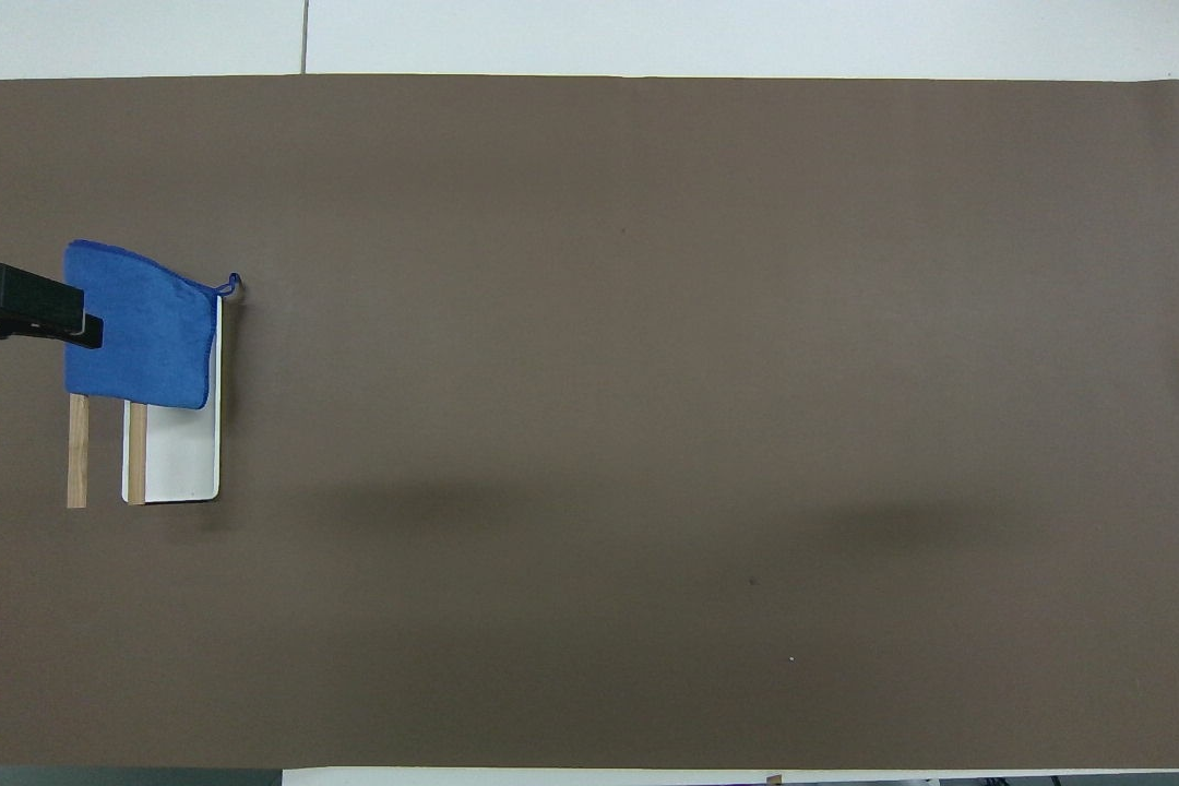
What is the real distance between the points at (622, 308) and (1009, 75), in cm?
54.5
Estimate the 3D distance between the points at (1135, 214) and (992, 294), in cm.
19.7
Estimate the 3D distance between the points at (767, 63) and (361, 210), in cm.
51.6
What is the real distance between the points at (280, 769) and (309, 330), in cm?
48.1
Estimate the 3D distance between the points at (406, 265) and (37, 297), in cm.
45.6
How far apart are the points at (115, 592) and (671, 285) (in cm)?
71.3
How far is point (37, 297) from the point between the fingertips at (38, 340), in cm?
10.3
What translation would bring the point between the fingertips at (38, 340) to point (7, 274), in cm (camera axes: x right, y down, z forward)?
5.6, -3.0, -9.7
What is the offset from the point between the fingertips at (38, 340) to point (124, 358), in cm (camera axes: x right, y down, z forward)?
-8.1, 0.3, 21.6
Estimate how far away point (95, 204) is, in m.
0.89
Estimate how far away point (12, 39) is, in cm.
91.6
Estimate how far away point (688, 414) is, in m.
0.85
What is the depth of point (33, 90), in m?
0.91
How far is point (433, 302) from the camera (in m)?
0.88
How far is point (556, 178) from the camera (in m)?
0.89
